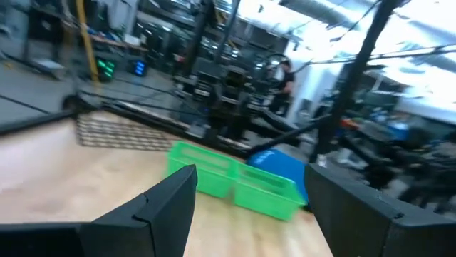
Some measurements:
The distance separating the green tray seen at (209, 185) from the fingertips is 0.390 m.
